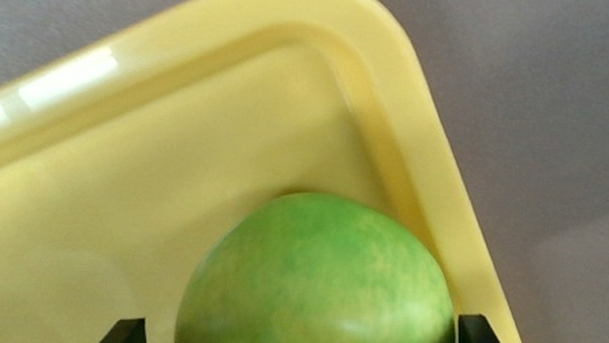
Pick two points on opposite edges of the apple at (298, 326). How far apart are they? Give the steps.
True size: about 7.6 cm
Endpoints: (176, 326), (455, 326)
Size in pixels = 455 - 176 = 279 px
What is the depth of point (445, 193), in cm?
15.3
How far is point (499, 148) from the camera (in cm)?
18.3
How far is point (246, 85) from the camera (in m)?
0.169
